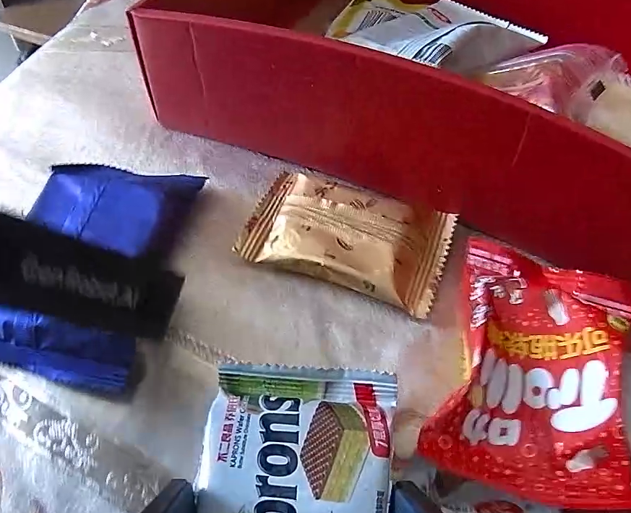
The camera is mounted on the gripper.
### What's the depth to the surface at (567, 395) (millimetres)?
Roughly 161 mm.

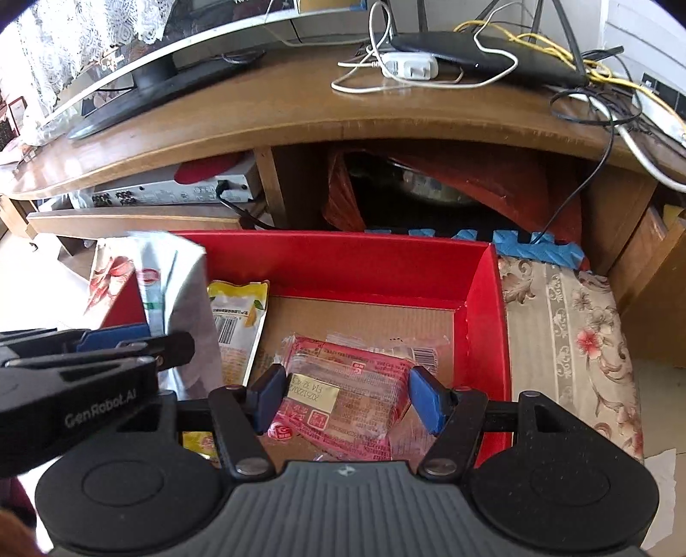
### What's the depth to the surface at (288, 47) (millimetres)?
Roughly 470 mm.

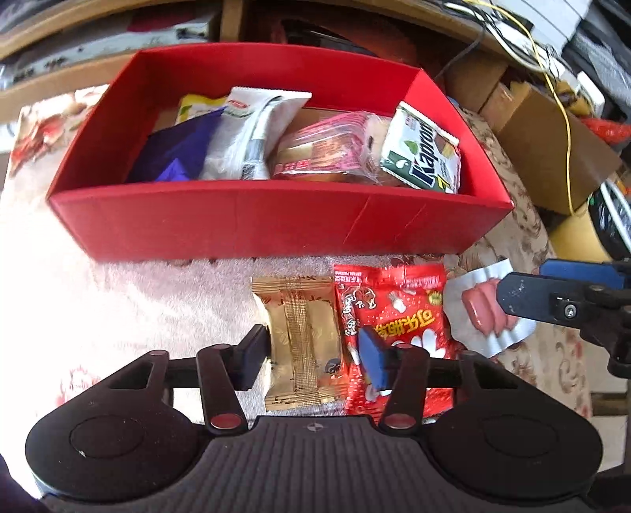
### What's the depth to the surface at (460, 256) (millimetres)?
Roughly 227 mm.

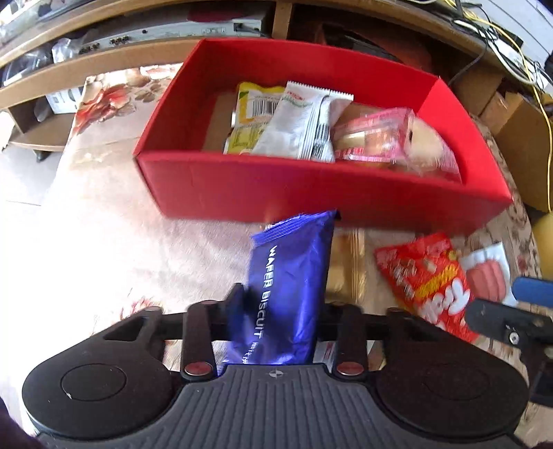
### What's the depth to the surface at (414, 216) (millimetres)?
Roughly 178 mm.

